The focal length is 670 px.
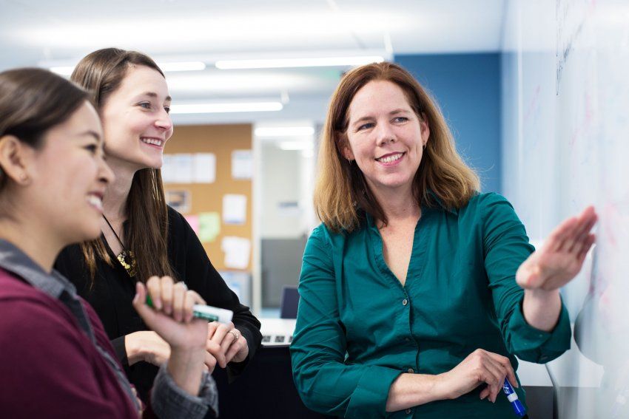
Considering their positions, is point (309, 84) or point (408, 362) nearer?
point (408, 362)

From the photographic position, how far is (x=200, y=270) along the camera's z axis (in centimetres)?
191

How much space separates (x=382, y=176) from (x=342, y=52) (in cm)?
373

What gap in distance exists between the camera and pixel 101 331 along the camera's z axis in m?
1.15

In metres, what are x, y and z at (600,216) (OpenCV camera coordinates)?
(0.48, 0.01, 1.13)

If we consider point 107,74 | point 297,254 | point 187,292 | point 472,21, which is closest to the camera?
point 187,292

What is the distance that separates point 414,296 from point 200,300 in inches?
24.2

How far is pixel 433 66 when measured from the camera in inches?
253

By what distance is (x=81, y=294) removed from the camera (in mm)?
1664

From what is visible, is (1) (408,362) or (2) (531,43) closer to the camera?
(1) (408,362)

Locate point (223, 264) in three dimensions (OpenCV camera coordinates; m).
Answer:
(-1.19, 0.73, 8.79)

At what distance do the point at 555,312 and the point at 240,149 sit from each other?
772 cm

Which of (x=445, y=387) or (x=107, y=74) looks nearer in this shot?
(x=445, y=387)

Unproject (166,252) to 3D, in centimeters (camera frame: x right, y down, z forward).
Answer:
(-40, 12, 182)

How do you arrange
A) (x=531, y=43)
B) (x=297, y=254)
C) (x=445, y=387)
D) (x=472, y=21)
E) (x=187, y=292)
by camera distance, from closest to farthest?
1. (x=187, y=292)
2. (x=445, y=387)
3. (x=531, y=43)
4. (x=472, y=21)
5. (x=297, y=254)

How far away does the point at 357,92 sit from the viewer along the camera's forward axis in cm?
176

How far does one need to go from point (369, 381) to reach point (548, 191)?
0.86 metres

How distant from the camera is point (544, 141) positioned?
2.06 m

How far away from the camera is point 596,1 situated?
113 centimetres

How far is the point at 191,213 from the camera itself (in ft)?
29.2

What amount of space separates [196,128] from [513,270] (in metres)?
7.85

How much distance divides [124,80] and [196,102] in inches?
246

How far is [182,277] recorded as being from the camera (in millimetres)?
1875
